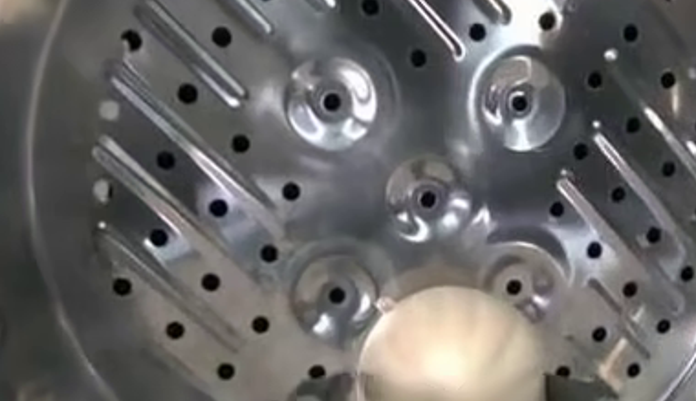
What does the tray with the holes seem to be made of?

It seems to be made of shiny metal, probably steel.

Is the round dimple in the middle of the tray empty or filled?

Empty

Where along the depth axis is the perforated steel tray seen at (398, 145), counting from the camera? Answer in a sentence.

Relative to the camera, the perforated steel tray seen at (398, 145) sits at a depth of 25 cm.

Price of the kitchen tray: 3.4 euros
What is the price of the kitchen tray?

The kitchen tray costs 3.4 euros.

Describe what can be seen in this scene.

A shiny, silvery metal tray fills most of the view, with many small dark holes, slanted ridges and unfilled round dimples. A smooth, rounded, cream-coloured object is at the bottom, with dark pieces beside it.

